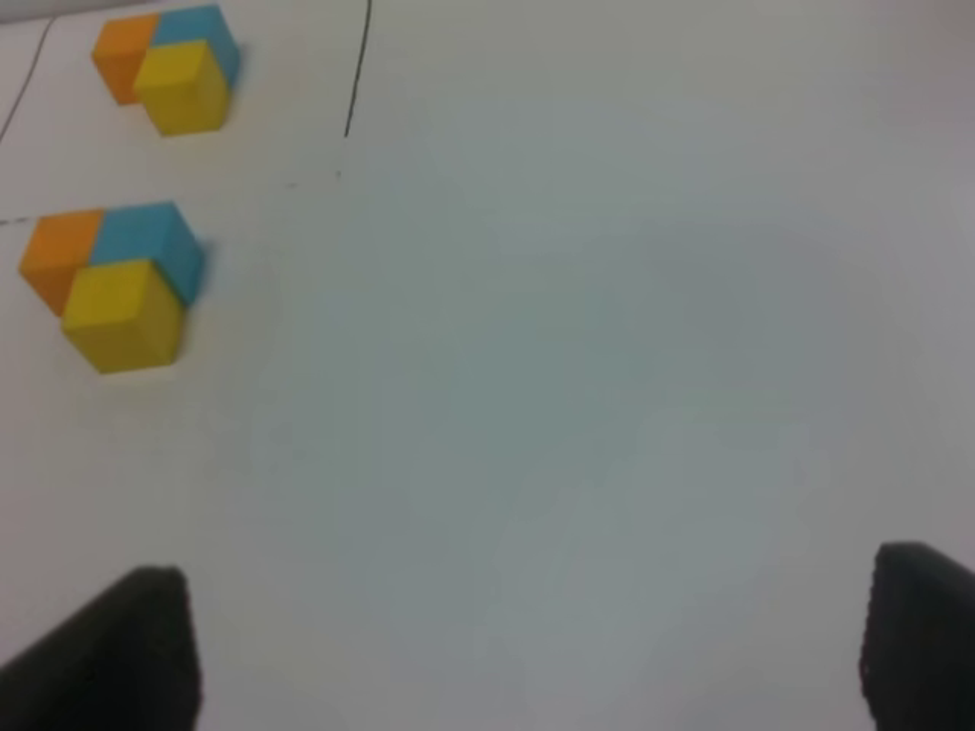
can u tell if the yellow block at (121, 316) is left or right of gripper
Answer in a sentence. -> For alignment with the yellow block at (121, 316), the direction of travel is left.
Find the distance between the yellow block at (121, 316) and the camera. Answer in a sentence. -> The camera sees the yellow block at (121, 316) at a depth of 43.6 centimeters.
